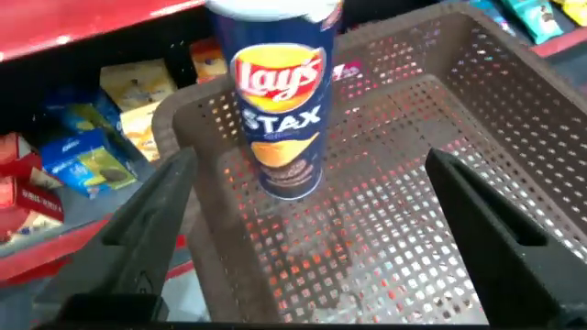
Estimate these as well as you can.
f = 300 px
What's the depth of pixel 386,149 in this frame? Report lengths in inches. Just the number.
13.1

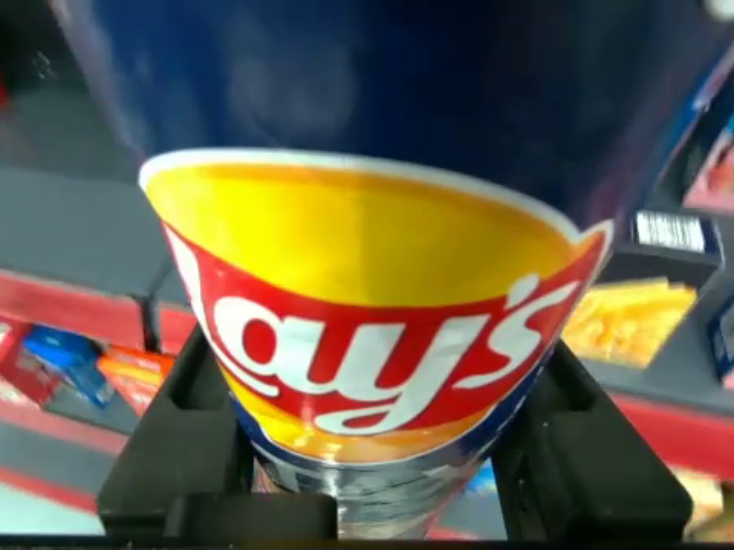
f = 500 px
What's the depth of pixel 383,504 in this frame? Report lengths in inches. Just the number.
3.3

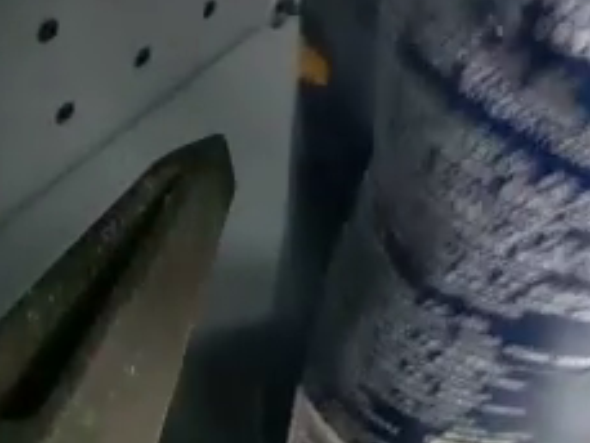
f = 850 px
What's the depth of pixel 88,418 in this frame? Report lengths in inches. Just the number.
3.6

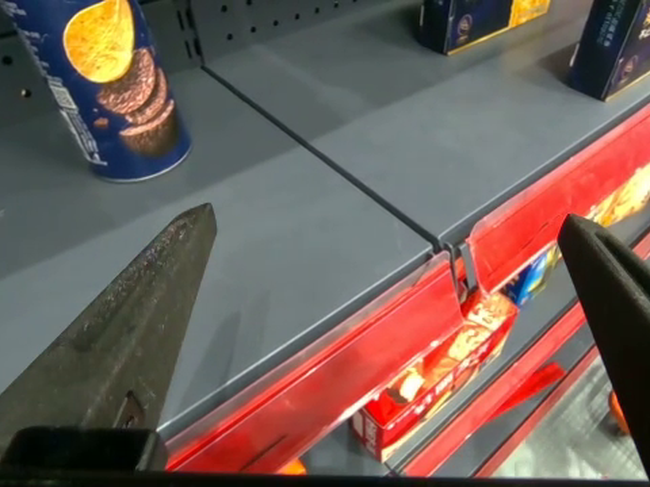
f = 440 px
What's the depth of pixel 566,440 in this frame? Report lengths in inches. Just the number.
39.4

